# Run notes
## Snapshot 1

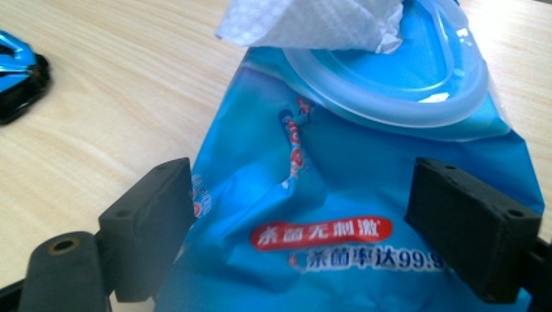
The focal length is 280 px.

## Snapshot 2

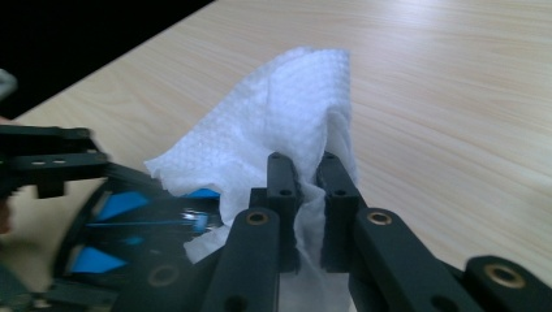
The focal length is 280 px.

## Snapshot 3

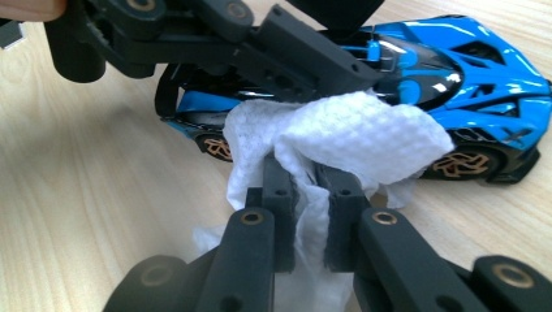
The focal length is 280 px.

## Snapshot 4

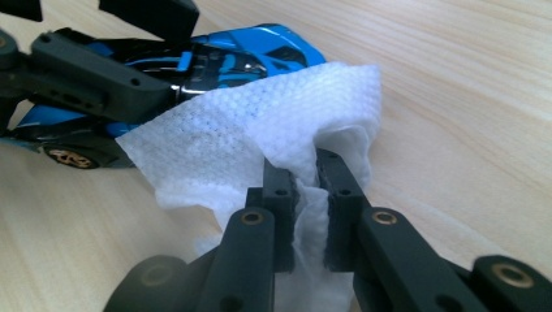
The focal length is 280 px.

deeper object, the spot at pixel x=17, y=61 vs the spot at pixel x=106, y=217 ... the spot at pixel x=106, y=217
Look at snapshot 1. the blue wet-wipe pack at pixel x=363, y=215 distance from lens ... 10.3 cm
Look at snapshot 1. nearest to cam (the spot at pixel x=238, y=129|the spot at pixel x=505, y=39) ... the spot at pixel x=238, y=129
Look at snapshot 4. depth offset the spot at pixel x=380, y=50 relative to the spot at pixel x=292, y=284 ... 7.2 cm
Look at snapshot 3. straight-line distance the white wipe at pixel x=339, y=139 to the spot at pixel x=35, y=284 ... 14.3 cm
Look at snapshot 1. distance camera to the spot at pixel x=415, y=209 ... 8.6 cm
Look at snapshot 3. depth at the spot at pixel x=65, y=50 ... 13.0 cm
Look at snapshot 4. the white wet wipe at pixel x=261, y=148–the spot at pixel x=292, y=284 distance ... 3.9 cm
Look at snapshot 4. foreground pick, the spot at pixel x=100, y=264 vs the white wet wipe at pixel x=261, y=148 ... the white wet wipe at pixel x=261, y=148
